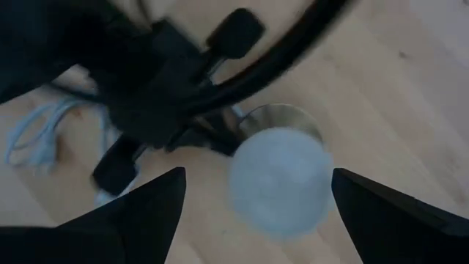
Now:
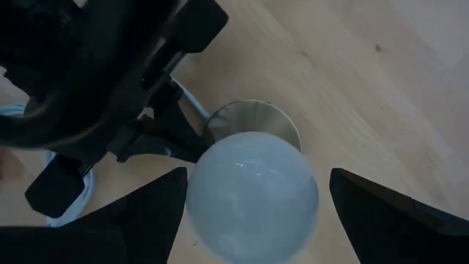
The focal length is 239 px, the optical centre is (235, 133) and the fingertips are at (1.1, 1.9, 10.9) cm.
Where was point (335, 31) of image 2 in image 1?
[362, 39]
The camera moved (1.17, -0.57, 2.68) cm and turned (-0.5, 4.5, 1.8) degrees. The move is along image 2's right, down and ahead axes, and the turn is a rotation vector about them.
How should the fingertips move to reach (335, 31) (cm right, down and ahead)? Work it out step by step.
Same point in image 1: (362, 39)
Lens distortion: small
Without the rotation = (362, 39) rotated by (0.5, -4.5, -1.8) degrees = (336, 37)
Shift in y = 37 - 31 = 6 px, too small to triangulate
Depth by eye: about 22.3 cm
Right of the camera: about 9.5 cm
Down from the camera: about -9.6 cm
From the fingertips = (right, down, depth) - fingertips = (9.5, -9.6, 22.3) - (1.1, 1.9, 10.9) = (8.4, -11.5, 11.4) cm
Between the fingers? no
